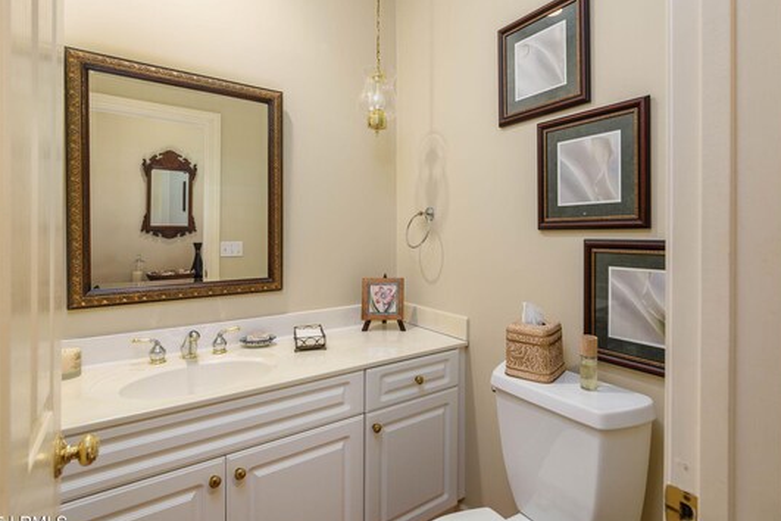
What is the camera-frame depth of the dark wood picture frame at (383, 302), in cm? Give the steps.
Opposite edges: (366, 277), (366, 330)
True size across the view ≈ 26.3 cm
Size in pixels = 330 - 277 = 53 px
Focal length ≈ 410 px
Depth = focal length × true size / size in pixels = 410 × 26.3 / 53 = 203.5 cm
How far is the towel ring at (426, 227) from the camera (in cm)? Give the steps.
Opposite edges: (426, 207), (416, 249)
True size across the view ≈ 22.1 cm
Size in pixels = √((426 - 416)² + (249 - 207)²) = 43 px
Depth = focal length × true size / size in pixels = 410 × 22.1 / 43 = 210.7 cm
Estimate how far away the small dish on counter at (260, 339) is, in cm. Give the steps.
Opposite edges: (240, 342), (276, 337)
True size across the view ≈ 15.1 cm
Size in pixels = √((276 - 240)² + (342 - 337)²) = 36 px
Depth = focal length × true size / size in pixels = 410 × 15.1 / 36 = 172.0 cm
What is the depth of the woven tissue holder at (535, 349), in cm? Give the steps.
Opposite edges: (505, 353), (564, 353)
True size across the view ≈ 19.5 cm
Size in pixels = 564 - 505 = 59 px
Depth = focal length × true size / size in pixels = 410 × 19.5 / 59 = 135.5 cm
